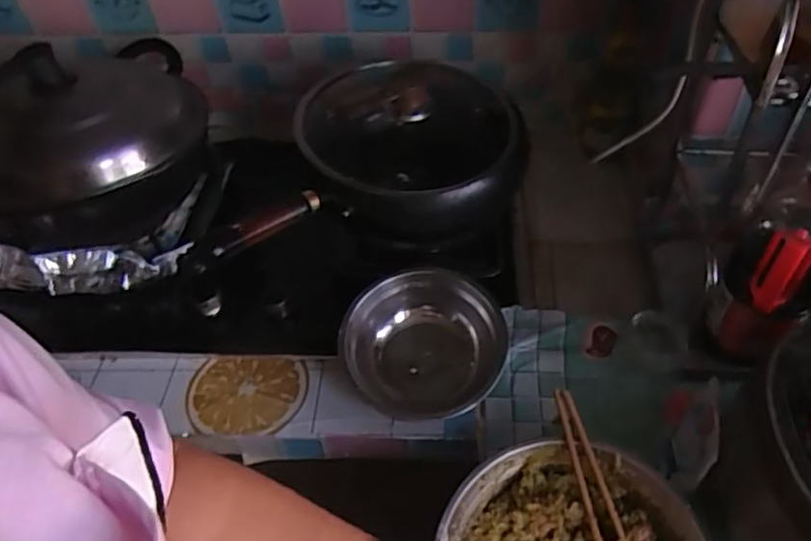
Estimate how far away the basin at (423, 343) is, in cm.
75.6
